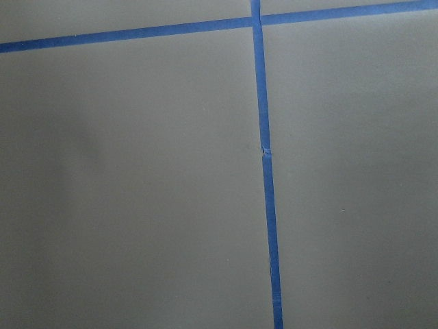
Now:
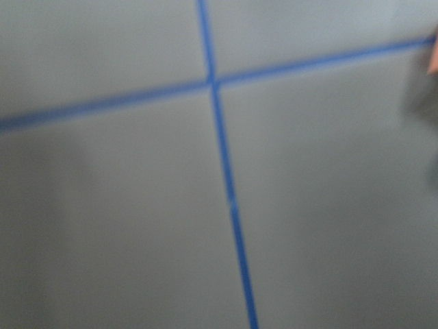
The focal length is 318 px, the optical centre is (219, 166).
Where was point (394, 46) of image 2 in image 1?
out of view
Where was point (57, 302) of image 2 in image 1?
[73, 219]
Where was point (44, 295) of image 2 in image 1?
[61, 211]
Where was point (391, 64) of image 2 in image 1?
out of view
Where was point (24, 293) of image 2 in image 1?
[40, 206]
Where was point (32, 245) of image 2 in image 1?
[53, 155]
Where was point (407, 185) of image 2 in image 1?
out of view
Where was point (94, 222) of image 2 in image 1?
[121, 138]
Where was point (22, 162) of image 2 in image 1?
[49, 63]
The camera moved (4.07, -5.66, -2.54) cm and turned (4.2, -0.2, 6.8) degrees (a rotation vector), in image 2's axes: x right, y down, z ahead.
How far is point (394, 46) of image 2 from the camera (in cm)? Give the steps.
Same point in image 1: out of view, so can't triangulate
Depth by eye ≈ 35.0 cm
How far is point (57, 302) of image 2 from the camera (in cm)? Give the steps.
Same point in image 1: (73, 219)
Lens distortion: small
Without the rotation = (73, 219) rotated by (-4.2, 0.2, -6.8) degrees = (81, 260)
Parallax in y = 260 − 302 = -42 px
Pixels from centre = 260 − 166 = 94 px
Depth = (focal length × move down − pixels from centre × move ahead) ÷ parallax = (318 × (-5.66) − 94 × (-2.54)) ÷ (-42) = (-1799.88 − (-238.76)) ÷ (-42) = -1561.12 ÷ (-42) = 37.2 cm
